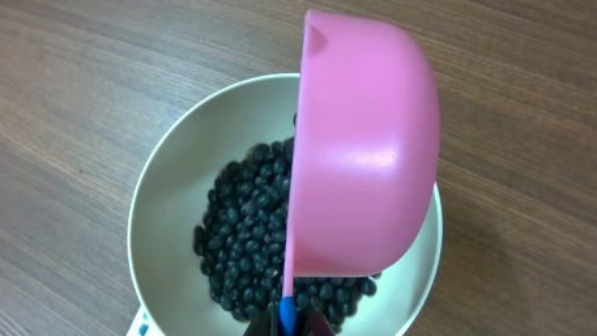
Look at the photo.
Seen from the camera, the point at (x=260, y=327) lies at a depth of 8.2 cm.
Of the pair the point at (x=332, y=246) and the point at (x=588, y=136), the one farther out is the point at (x=588, y=136).
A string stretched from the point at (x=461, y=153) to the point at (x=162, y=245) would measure 21.9 cm.
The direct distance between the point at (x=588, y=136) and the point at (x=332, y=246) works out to 29.3 cm.
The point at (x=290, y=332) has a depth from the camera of 8.3 cm.
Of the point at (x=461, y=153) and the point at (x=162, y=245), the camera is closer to the point at (x=162, y=245).
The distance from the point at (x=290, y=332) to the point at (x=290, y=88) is 18.1 cm.
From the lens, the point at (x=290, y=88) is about 24.6 cm away.
